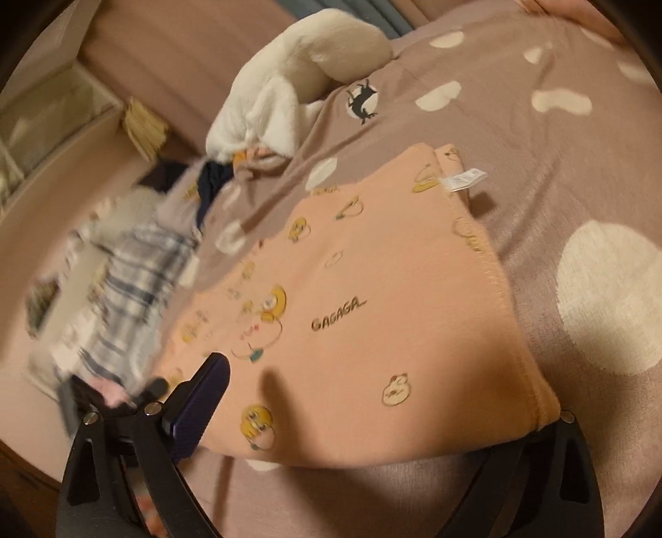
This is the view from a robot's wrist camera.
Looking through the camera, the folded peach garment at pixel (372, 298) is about 104 mm away.
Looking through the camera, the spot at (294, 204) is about 335 mm away.
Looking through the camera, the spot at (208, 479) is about 125 mm away.
